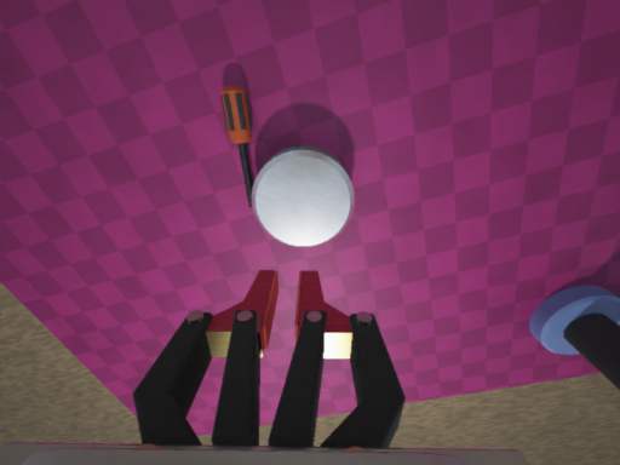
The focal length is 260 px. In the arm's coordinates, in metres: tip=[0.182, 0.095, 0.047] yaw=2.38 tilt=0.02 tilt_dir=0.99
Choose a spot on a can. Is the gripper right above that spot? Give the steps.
Can: pixel (303, 196)
Spot straight below the gripper: (300, 197)
Error right in the picture ≈ 0.002 m
Error up in the picture ≈ 0.001 m
Picture right, in the arm's axes = (cos(yaw), sin(yaw)) = (cos(2.38), sin(2.38)) = (-0.724, 0.690)
Picture up, in the arm's axes = (-sin(yaw), cos(yaw)) = (-0.690, -0.724)
Move = error right · picture right + error up · picture up = 0.002 · (-0.724, 0.690) + 0.001 · (-0.690, -0.724) = (-0.002, 0.001) m
New position = tip + move = (0.182, 0.095) + (-0.002, 0.001) = (0.180, 0.096) m
Distance to move = √((-0.002)² + 0.001²) = 0.002 m
Lined up (within 0.02 m)? 0.002 < 0.02, so yes
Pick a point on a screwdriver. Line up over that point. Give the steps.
Screwdriver: pixel (239, 127)
Spot straight below the gripper: (300, 197)
Error right in the picture ≈ -0.047 m
Error up in the picture ≈ 0.051 m
Picture right, in the arm's axes = (cos(yaw), sin(yaw)) = (cos(2.38), sin(2.38)) = (-0.724, 0.690)
Picture up, in the arm's axes = (-sin(yaw), cos(yaw)) = (-0.690, -0.724)
Move = error right · picture right + error up · picture up = -0.047 · (-0.724, 0.690) + 0.051 · (-0.690, -0.724) = (-0.001, -0.069) m
New position = tip + move = (0.182, 0.095) + (-0.001, -0.069) = (0.181, 0.026) m
Distance to move = √((-0.001)² + (-0.069)²) = 0.069 m
Lined up before moving (within 0.02 m)? 0.069 ≥ 0.02, so no
